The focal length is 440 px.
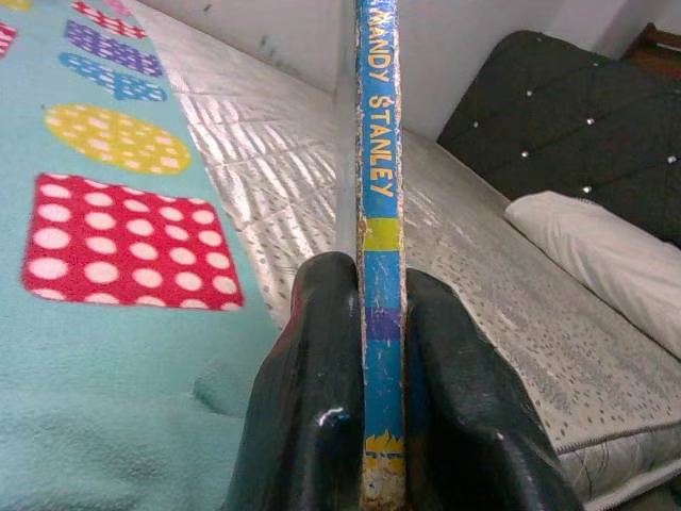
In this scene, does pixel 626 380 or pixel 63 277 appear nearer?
pixel 63 277

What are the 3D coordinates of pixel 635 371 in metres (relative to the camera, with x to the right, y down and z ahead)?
(0.441, 0.176, 0.656)

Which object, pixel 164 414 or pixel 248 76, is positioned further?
pixel 248 76

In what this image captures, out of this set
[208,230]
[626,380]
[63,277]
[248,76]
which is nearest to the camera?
[63,277]

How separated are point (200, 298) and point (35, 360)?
10.6 centimetres

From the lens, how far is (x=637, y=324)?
36.79 inches

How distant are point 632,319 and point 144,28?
1202mm

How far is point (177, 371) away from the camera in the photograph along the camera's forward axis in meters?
0.224

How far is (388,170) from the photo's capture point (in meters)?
0.081

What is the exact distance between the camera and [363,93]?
0.087 meters

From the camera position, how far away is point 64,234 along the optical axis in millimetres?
277

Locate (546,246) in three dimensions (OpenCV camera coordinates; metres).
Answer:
(0.510, -0.023, 1.099)

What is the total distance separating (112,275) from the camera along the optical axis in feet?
0.882

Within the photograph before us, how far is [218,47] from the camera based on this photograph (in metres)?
1.146

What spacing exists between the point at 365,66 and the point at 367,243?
38mm

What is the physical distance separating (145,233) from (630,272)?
1.002 metres

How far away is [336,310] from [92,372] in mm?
184

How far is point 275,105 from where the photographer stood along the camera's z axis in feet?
2.940

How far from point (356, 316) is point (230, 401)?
0.558 ft

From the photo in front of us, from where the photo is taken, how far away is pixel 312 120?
0.957 meters

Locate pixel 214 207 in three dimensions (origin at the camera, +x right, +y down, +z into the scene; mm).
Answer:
(-124, -46, 407)

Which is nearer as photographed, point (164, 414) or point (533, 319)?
point (164, 414)

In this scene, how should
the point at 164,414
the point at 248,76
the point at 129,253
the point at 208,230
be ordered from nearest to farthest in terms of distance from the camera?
the point at 164,414, the point at 129,253, the point at 208,230, the point at 248,76
